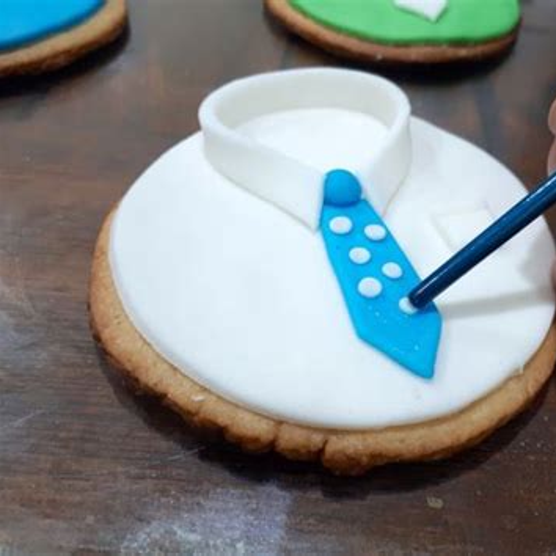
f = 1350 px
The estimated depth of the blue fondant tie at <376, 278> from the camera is 27 cm.
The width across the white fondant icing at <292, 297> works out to 9 cm.
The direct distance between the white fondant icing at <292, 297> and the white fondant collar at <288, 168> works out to 3 cm.
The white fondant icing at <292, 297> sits 27 cm from the camera.
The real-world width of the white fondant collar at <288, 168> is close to 5 cm.
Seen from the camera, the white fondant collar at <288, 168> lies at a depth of 29 cm.
